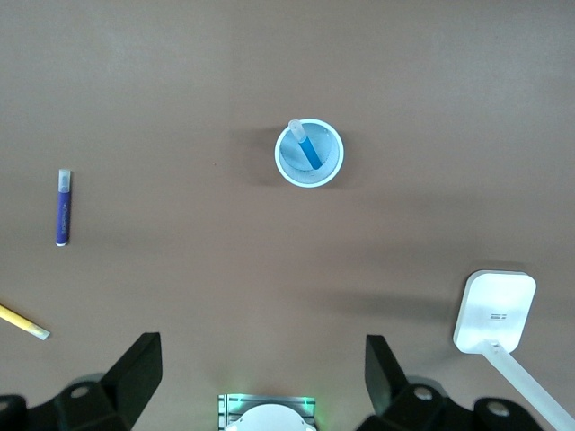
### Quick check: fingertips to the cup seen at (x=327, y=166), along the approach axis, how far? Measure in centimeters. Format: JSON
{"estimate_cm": 36}

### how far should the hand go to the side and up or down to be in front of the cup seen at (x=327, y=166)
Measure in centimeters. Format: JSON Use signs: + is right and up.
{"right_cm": 7, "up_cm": 9}

